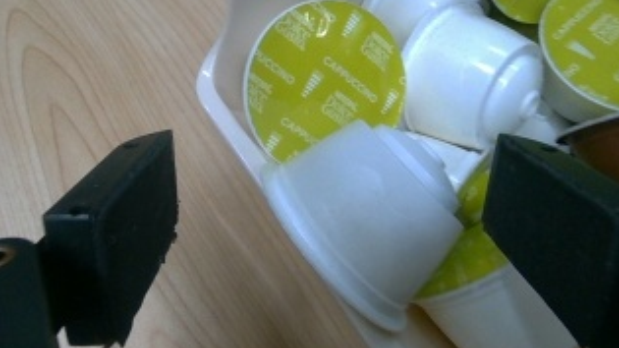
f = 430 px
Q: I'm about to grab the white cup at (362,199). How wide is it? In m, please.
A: 0.041 metres
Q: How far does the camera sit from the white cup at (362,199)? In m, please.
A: 0.095 metres
